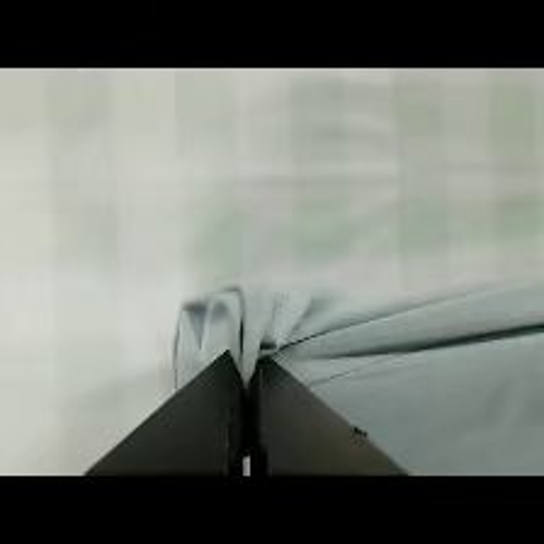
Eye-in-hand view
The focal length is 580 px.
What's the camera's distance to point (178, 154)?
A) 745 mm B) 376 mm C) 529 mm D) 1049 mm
B)
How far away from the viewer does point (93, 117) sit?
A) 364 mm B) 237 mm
A)
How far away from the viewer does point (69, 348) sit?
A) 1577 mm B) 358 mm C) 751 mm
B)
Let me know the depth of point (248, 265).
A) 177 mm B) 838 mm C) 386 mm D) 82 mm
C)
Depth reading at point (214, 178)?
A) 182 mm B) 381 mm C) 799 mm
B)
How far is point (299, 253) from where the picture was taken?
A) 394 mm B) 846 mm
A)
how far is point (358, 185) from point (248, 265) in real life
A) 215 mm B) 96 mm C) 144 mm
B)
